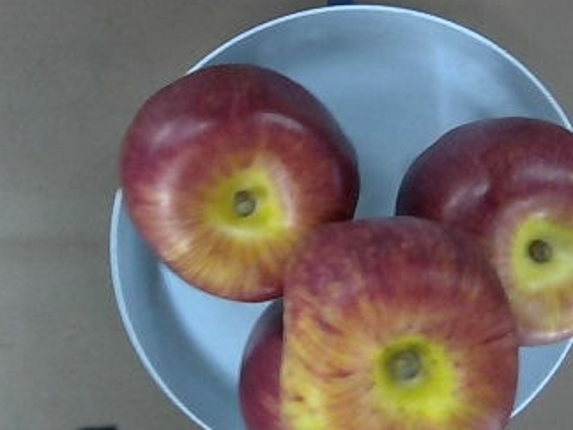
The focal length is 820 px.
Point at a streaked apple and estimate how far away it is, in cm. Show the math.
Pixel: (237, 160)
Edges: (158, 256), (309, 93)
Size in the image = sqrt((309 - 158)^2 + (256 - 93)^2) = 222 px
True size: about 6.9 cm
Distance from the camera = focal length * true size / size in the image = 820 * 6.9 / 222 = 25.5 cm
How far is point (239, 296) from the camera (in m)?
0.256
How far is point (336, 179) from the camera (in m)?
0.253
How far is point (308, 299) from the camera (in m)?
0.204
